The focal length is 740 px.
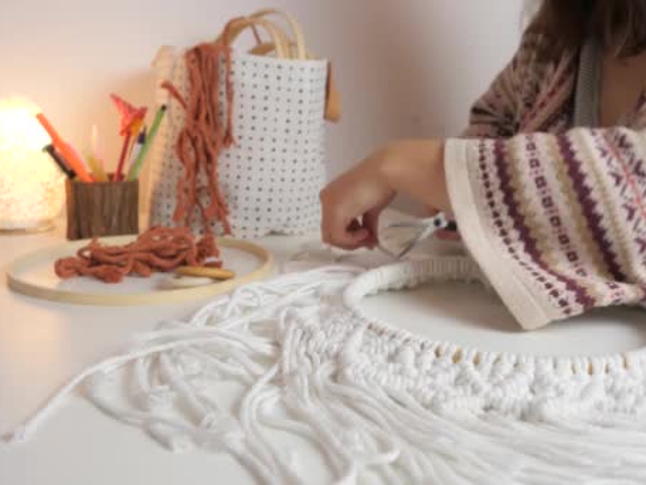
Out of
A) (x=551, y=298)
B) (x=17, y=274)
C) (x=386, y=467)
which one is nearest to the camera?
(x=386, y=467)

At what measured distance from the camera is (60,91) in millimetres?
1058

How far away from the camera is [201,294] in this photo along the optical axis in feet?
2.12

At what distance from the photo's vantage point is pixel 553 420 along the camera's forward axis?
1.23 ft

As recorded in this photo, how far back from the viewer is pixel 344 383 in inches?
16.6

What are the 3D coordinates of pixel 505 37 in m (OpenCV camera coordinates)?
(0.33, -0.37, 1.33)

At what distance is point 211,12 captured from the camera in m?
1.11

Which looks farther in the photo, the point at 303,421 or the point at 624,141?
the point at 624,141

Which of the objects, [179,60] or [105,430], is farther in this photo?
[179,60]

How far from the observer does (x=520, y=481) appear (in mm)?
328

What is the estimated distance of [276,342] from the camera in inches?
19.7

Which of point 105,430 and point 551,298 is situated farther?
point 551,298

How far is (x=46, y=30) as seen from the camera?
40.8 inches

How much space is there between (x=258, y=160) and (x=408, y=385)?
0.57m

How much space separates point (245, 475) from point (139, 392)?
115 millimetres

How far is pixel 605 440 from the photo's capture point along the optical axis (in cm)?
36

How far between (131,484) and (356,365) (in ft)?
0.48

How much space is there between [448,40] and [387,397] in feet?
3.30

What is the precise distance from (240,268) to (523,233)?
302mm

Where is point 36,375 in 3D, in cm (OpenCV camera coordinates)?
(-18, 8, 48)

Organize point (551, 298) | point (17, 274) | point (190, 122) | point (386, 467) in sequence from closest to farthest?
point (386, 467), point (551, 298), point (17, 274), point (190, 122)

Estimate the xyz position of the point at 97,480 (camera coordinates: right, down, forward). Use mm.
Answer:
(-103, 109, 347)

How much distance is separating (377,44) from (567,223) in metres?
0.76
